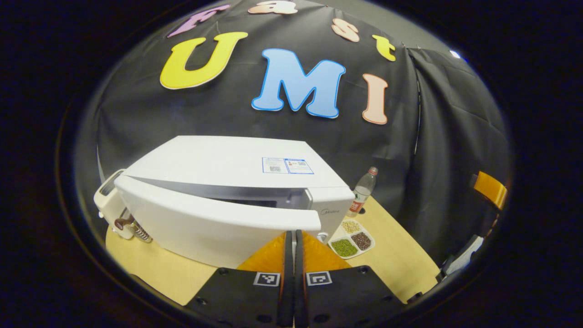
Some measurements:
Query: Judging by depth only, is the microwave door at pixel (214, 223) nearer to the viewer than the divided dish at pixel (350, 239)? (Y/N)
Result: Y
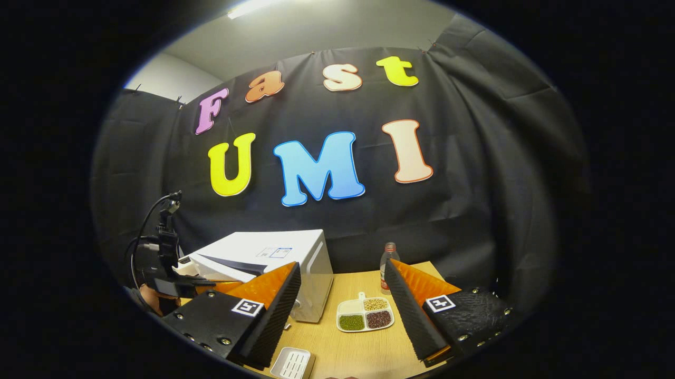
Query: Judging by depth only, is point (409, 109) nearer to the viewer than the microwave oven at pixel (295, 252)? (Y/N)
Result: N
